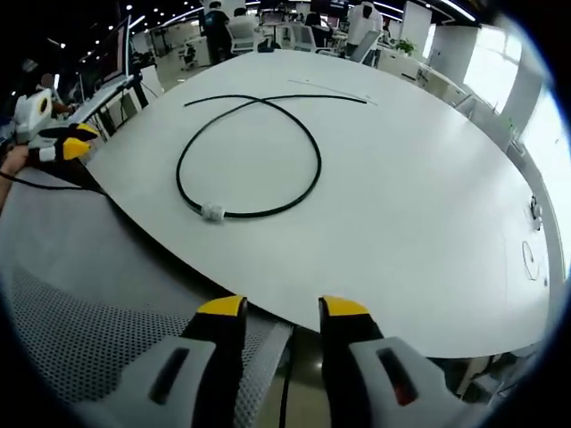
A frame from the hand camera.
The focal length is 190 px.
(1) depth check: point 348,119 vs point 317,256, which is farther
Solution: I'd go with point 348,119.
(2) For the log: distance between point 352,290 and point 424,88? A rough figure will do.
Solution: Around 4952 millimeters.
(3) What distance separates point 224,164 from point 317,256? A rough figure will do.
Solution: 204 millimeters
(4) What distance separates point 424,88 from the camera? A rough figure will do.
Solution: Roughly 2655 millimeters from the viewpoint.
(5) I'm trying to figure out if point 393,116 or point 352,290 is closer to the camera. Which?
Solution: I'd say point 352,290.
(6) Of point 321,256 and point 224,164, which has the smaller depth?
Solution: Point 321,256 is in front.
